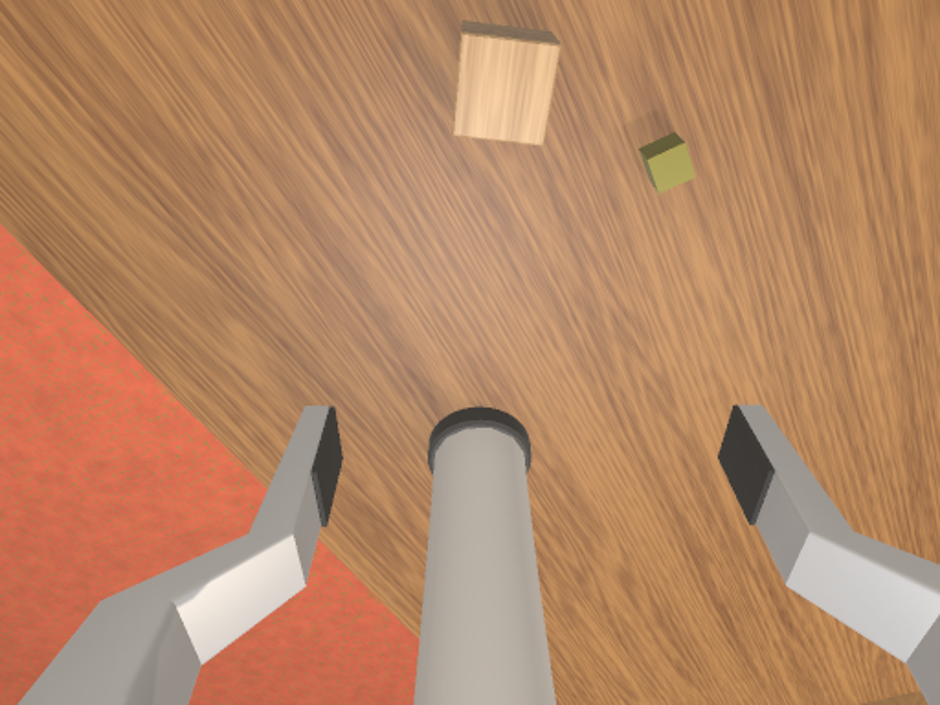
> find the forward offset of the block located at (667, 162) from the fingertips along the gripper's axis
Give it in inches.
Close to 11.6 inches.
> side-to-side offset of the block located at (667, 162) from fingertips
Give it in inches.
About 4.4 inches to the right, I think.
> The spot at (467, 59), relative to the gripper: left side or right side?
That's left.
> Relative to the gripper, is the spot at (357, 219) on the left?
yes
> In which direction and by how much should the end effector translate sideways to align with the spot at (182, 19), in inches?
About 7.1 inches to the left.
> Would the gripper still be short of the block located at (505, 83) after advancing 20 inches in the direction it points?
no
